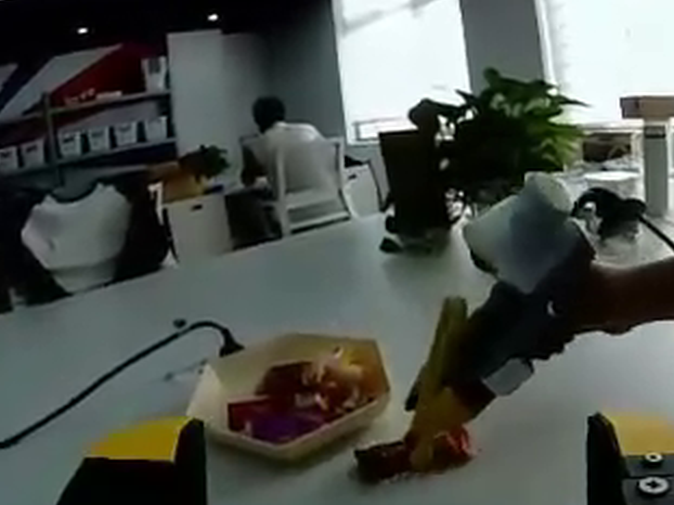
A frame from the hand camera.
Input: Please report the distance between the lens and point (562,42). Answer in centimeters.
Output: About 214.4 cm.
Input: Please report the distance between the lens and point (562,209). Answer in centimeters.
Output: About 26.5 cm.
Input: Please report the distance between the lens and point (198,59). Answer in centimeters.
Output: About 471.8 cm.
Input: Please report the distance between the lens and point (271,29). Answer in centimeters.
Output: About 498.2 cm.
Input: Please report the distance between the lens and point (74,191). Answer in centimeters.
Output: About 105.7 cm.
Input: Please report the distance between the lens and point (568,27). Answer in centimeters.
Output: About 207.7 cm.
